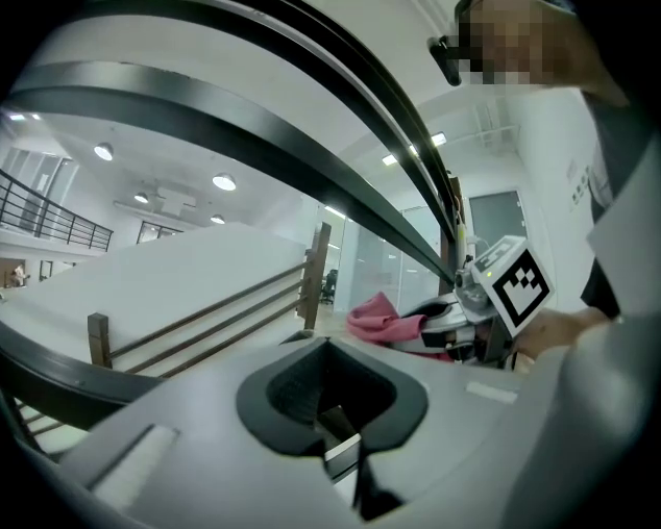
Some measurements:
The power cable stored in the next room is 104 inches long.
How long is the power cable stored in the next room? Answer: The power cable is 104 inches long.
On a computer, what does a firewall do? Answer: Filters network traffic
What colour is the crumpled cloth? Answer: Pink
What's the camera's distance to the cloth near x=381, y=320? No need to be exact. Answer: 16 cm.
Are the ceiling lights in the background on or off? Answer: The ceiling lights are on.
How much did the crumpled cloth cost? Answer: Can't tell from the photo
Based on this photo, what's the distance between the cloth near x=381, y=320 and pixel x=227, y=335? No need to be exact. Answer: 132 cm.
